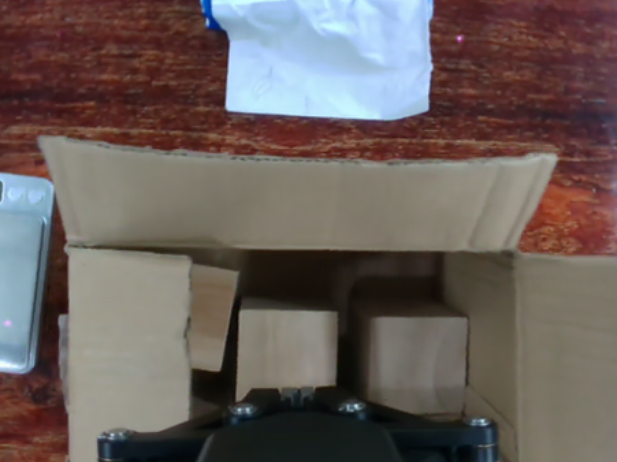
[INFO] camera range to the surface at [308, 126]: 42.3 centimeters
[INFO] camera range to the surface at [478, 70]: 43.3 centimeters
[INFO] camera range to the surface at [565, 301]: 27.6 centimeters
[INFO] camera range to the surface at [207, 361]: 35.1 centimeters
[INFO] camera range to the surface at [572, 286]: 27.3 centimeters
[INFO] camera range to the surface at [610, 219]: 44.5 centimeters
